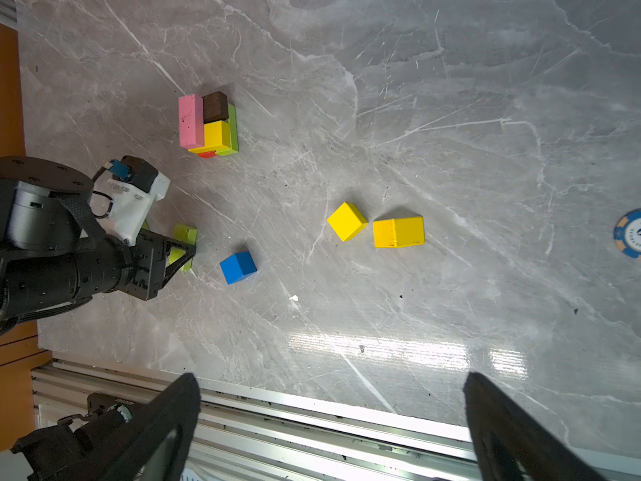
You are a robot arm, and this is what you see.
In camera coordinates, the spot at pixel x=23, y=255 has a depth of two hundred twenty-four millimetres.
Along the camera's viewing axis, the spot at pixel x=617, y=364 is two hundred thirty-one millimetres out.
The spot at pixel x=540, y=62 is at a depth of two hundred forty millimetres.
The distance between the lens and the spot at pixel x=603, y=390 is two hundred thirty-six millimetres.
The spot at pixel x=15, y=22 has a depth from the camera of five hundred ninety-four millimetres.
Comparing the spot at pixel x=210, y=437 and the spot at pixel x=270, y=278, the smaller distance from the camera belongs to the spot at pixel x=270, y=278.
